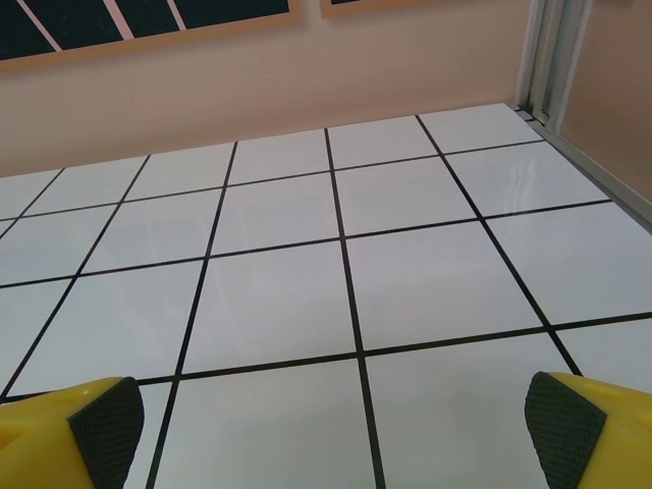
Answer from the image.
Which one's nearer, point [342, 291] or point [321, 238]?
Answer:
point [342, 291]
what is distance of point [609, 111] to the camera
[millimeters]
Answer:
356
Need depth of point [290, 128] from the camera. [millimeters]
Answer:
463
Find the distance between point [401, 164] and the camera. [millimeters]
Answer:
363
Point [498, 94] or point [346, 195]: which one is nearer the camera?
Answer:
point [346, 195]
